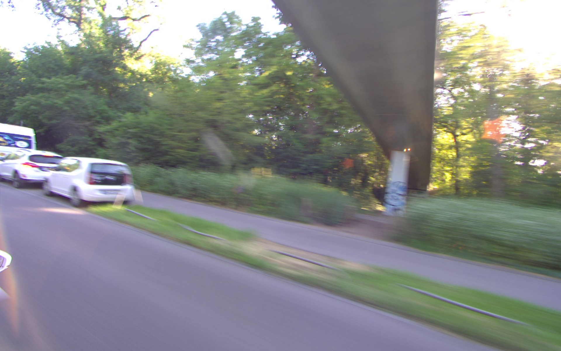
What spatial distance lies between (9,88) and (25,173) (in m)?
12.6

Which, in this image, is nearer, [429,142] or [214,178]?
[214,178]

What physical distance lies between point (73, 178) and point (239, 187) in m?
5.34

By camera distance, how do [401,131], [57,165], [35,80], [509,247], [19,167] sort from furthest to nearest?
[35,80] > [401,131] > [19,167] > [57,165] > [509,247]

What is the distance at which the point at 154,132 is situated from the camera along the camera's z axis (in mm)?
16215

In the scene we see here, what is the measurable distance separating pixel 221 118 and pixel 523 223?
11814 mm

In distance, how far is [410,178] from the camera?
1410 inches

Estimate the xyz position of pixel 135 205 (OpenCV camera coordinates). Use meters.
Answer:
(-4.92, 0.71, 9.68)

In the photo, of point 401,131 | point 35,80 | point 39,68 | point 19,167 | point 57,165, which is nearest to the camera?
point 57,165

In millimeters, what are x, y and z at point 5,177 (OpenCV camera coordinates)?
(-11411, -231, 11900)

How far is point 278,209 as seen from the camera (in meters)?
10.7

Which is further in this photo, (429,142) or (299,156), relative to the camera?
(299,156)

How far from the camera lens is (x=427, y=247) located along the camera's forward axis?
7970mm

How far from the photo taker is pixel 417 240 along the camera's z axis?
328 inches

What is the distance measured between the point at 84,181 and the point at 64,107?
11997mm

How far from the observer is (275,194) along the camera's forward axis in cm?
1106

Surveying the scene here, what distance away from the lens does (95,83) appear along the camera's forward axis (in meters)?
24.2

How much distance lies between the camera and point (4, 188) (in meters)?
11.0

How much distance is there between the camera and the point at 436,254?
767 cm

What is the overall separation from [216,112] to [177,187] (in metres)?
3.79

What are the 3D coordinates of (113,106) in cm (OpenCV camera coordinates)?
(-1266, -557, 2167)

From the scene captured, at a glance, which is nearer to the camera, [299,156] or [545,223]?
[545,223]

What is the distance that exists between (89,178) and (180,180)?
15.5 ft
